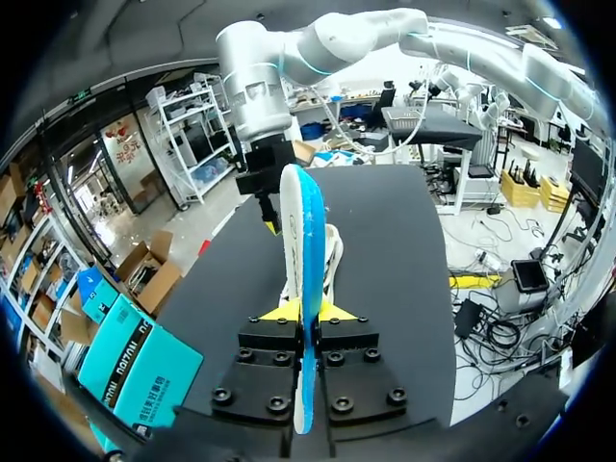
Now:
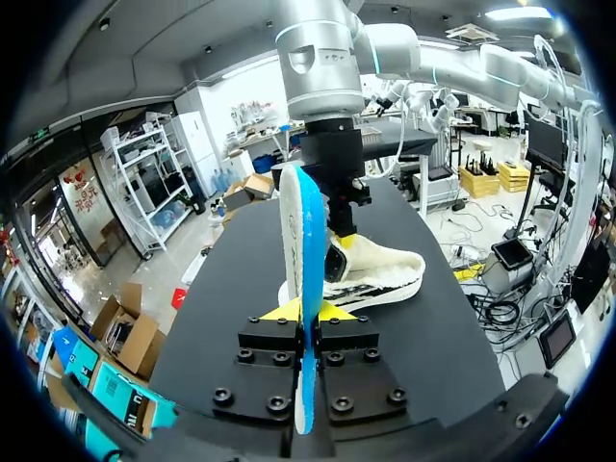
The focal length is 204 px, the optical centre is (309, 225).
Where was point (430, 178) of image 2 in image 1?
[470, 175]
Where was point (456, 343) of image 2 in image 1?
[422, 347]
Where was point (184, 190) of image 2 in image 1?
[228, 148]
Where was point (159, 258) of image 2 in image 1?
[195, 210]
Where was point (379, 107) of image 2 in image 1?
[428, 92]
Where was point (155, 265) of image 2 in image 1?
[190, 216]
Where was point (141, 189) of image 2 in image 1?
[185, 144]
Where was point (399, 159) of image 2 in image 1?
[444, 148]
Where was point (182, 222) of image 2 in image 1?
[223, 178]
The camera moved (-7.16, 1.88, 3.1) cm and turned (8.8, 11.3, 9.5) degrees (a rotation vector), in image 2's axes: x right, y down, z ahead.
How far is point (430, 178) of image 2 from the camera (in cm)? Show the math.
In image 1: (470, 175)
Lens distortion: too large to triangulate
Depth by eye ≈ 158.9 cm
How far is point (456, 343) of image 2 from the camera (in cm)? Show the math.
In image 1: (422, 347)
Lens distortion: too large to triangulate
Depth by eye ≈ 22.5 cm
